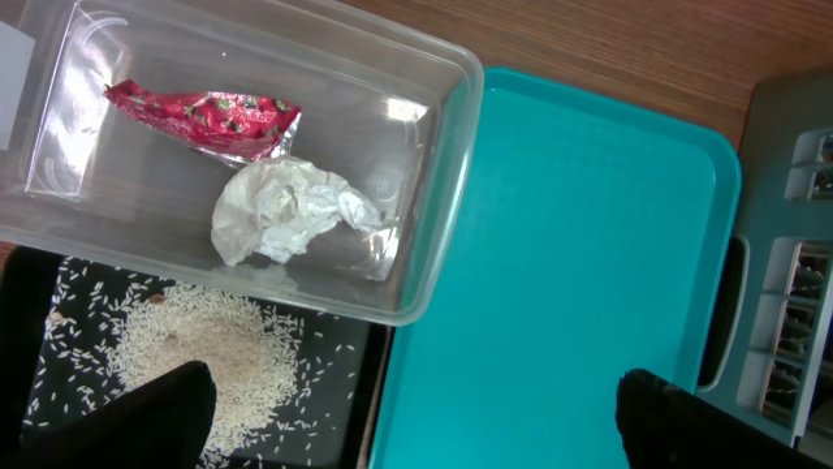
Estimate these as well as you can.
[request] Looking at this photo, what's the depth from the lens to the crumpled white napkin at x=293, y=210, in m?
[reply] 0.328 meters
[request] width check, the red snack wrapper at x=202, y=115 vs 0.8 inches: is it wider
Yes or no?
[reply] yes
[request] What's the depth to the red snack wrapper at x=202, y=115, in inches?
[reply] 12.3 inches
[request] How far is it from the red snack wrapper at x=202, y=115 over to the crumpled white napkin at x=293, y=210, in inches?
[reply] 3.8 inches
